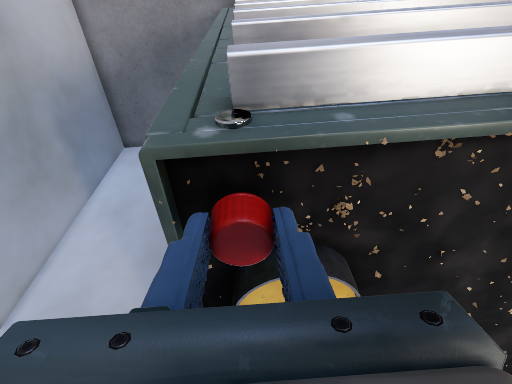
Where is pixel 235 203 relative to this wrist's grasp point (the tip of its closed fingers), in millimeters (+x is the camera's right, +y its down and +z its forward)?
(-3, -13, -15)

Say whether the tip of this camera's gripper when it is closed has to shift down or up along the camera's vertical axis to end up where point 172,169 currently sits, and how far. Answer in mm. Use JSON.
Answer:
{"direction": "up", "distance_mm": 32}

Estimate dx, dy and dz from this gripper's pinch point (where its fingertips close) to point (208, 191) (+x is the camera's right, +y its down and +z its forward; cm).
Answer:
(-2.1, -1.9, 1.5)

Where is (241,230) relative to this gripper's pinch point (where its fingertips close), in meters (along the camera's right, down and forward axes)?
(0.001, 0.000, -0.021)

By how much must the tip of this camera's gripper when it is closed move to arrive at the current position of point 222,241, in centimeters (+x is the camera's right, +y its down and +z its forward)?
(-0.9, 0.6, -1.8)

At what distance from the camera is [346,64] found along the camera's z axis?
6.66 inches

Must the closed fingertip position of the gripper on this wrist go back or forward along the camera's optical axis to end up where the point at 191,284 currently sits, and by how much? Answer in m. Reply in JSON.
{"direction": "back", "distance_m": 0.057}

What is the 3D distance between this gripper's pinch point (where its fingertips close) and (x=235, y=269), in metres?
0.072

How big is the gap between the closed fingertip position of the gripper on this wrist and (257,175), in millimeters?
31

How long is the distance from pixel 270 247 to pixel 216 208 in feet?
0.114

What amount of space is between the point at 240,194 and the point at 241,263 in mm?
37

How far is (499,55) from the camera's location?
17.1cm

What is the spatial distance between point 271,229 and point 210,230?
1.21 inches

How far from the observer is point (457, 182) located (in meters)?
0.184

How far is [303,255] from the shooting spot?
4.50 inches

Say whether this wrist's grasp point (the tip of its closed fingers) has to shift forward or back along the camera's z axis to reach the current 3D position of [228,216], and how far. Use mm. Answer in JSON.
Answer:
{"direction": "back", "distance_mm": 21}

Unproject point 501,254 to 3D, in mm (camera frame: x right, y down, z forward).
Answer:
(191, 49, 227)

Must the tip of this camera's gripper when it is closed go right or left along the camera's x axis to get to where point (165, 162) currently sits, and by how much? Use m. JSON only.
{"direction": "left", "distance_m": 0.043}

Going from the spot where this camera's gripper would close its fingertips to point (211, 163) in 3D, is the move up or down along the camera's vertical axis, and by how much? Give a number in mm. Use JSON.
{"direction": "up", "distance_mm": 35}

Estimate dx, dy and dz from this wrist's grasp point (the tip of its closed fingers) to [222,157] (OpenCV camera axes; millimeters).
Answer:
(-11, -38, 2)
